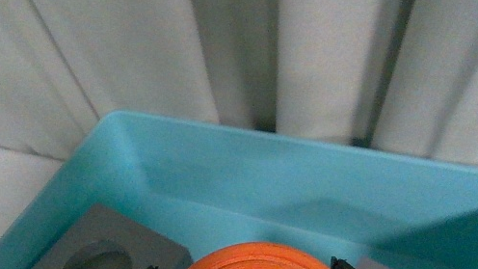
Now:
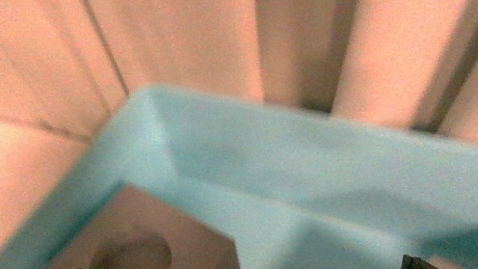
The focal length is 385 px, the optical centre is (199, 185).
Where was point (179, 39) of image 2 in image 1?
[137, 69]
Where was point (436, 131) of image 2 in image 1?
[371, 141]
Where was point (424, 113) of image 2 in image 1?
[357, 125]
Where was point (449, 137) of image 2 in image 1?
[380, 146]
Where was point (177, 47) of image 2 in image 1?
[137, 76]
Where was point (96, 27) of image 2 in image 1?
[65, 61]
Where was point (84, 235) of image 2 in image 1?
[55, 250]
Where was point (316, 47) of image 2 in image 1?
[256, 72]
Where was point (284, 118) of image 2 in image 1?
[235, 135]
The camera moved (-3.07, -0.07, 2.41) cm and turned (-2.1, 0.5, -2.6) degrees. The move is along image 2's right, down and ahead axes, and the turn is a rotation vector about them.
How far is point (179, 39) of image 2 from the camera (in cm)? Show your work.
Match in image 1: (137, 69)
Lens distortion: small
Without the rotation = (137, 69) rotated by (2.1, -0.5, 2.6) degrees = (139, 50)
Shift in x = 139 − 179 = -40 px
Pixels from centre = 139 − 199 = -60 px
Depth = (focal length × move right − pixels from centre × move ahead) / shift = (385 × (-3.07) − (-60) × 2.41) / (-40) = (-1181.95 − (-144.6)) / (-40) = -1037.35 / (-40) = 25.9 cm
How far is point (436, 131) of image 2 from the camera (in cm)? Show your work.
Match in image 1: (371, 141)
Lens distortion: small
Without the rotation = (371, 141) rotated by (2.1, -0.5, 2.6) degrees = (370, 135)
Shift in x = 370 − 436 = -66 px
Pixels from centre = 370 − 199 = 171 px
Depth = (focal length × move right − pixels from centre × move ahead) / shift = (385 × (-3.07) − 171 × 2.41) / (-66) = (-1181.95 − 412.11) / (-66) = -1594.06 / (-66) = 24.2 cm
